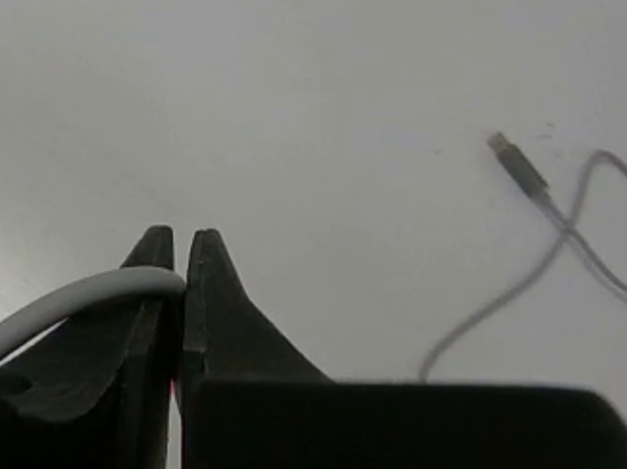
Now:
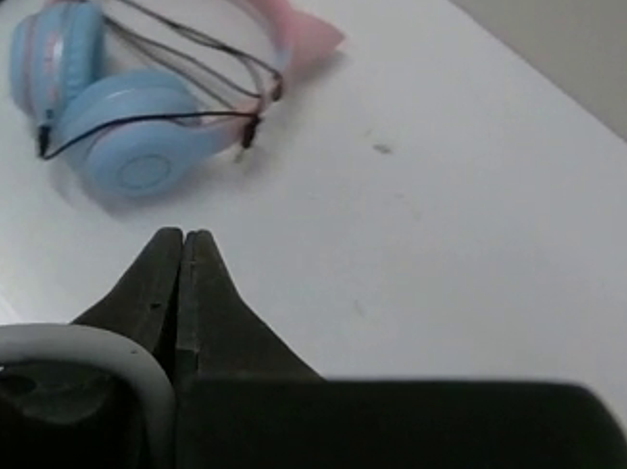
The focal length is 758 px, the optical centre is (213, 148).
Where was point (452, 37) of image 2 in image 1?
out of view
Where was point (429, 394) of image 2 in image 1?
on the gripper
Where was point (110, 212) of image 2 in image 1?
out of view
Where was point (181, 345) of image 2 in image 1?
on the gripper
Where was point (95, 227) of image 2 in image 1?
out of view
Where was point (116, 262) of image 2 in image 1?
out of view
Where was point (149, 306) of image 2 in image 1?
on the gripper
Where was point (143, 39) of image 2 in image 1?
out of view
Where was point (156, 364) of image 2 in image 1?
on the gripper
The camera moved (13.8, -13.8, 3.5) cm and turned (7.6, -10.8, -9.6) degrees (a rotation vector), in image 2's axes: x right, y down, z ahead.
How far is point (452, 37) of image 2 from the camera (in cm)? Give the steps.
In image 1: out of view, so can't triangulate
Depth ≈ 58.4 cm
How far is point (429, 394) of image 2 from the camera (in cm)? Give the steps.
In image 1: it moves with the camera, so can't triangulate
Depth ≈ 3.3 cm
